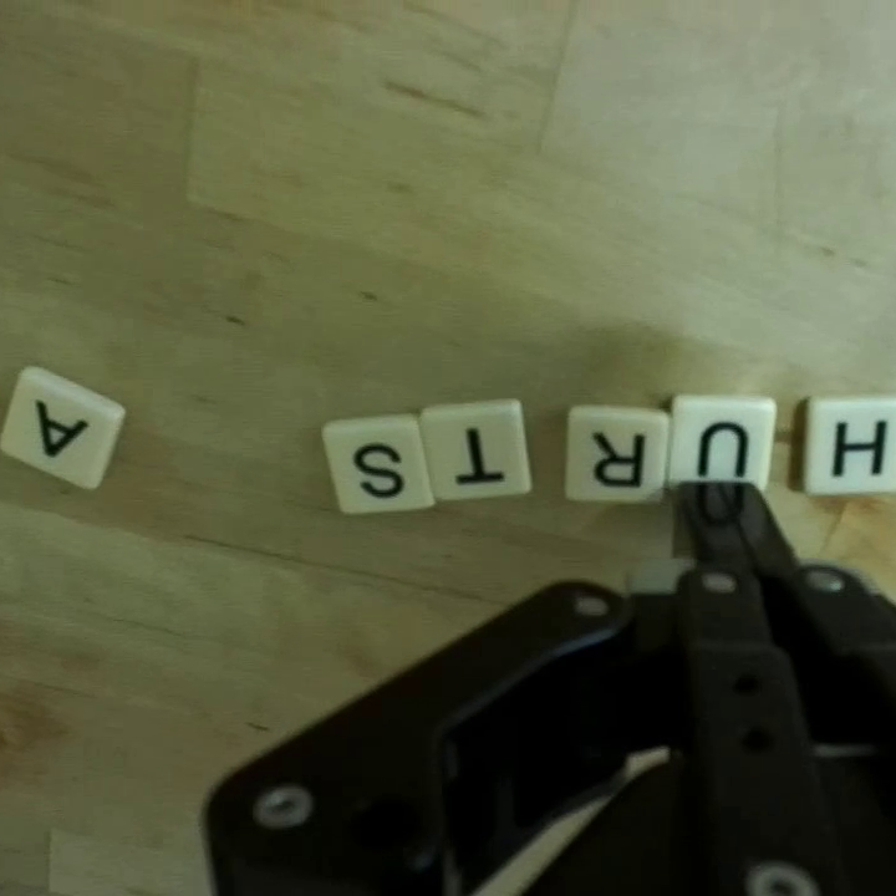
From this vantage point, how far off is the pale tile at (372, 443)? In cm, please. Close to 17.2 cm.
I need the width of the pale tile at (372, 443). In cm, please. Close to 1.9 cm.
